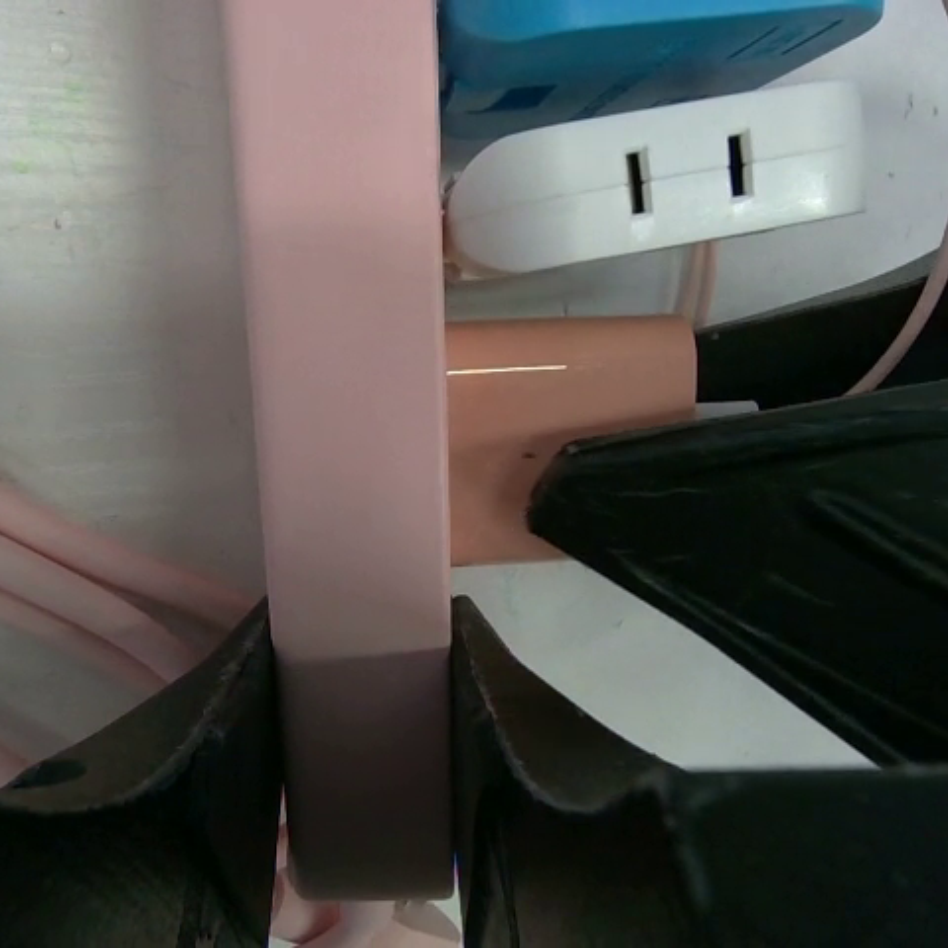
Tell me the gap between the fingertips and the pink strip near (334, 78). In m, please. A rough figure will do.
Something like 0.09 m.
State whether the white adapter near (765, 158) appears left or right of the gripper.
Right for the white adapter near (765, 158).
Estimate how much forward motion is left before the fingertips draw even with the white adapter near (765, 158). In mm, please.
7 mm more.
